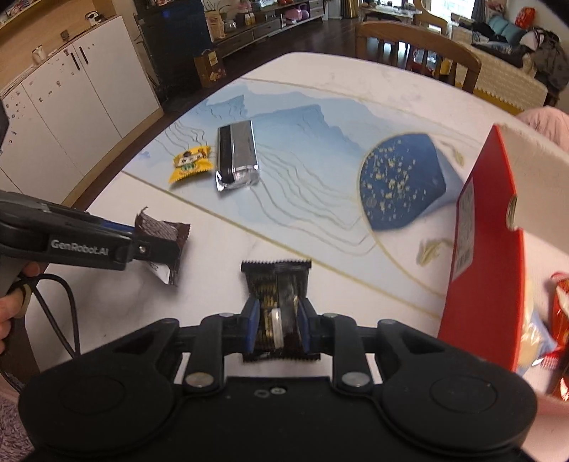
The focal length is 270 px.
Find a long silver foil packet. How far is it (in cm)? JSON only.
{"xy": [238, 167], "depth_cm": 27.8}
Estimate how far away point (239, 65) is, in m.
2.160
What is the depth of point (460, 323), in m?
0.147
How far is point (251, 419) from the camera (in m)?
0.045
